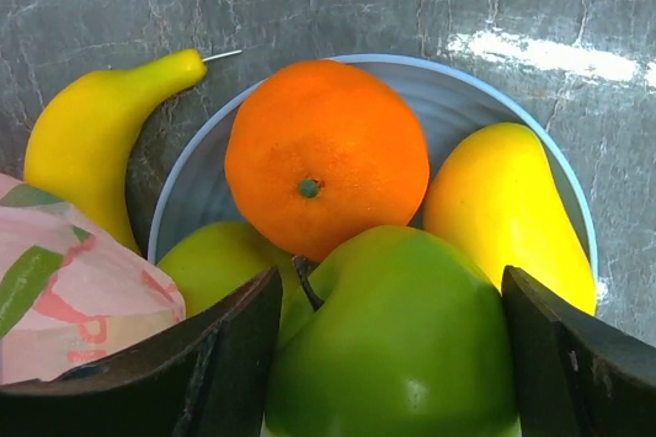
If the robot pushed the green apple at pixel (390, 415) sideways toward the banana, would it push to the right or left, as seen by the camera?
left

Is the banana neither right of the centre nor in the exact middle of the photo?
yes

Would the green apple need a longer hook than the banana to pull it in to the camera?
no

